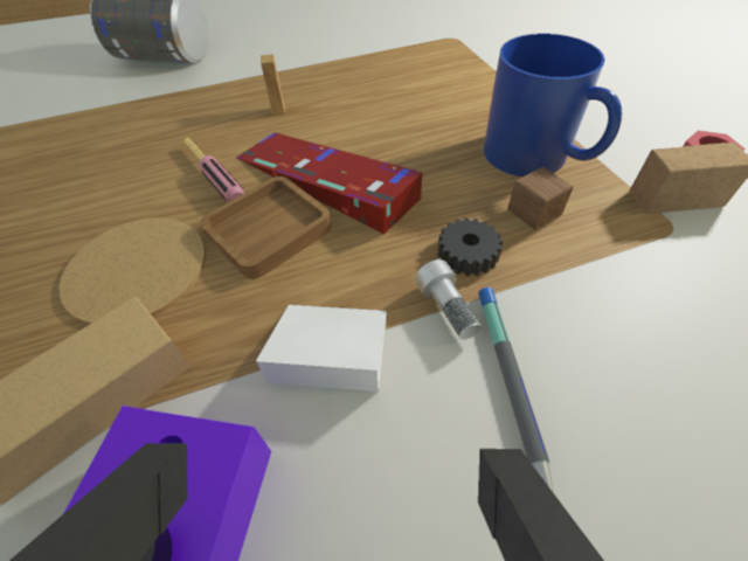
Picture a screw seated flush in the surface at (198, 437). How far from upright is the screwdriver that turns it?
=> 0 degrees.
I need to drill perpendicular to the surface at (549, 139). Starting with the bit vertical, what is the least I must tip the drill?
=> 89 degrees.
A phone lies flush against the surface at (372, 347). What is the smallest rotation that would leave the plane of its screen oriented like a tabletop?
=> 26 degrees.
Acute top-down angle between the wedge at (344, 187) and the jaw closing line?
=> 37 degrees.
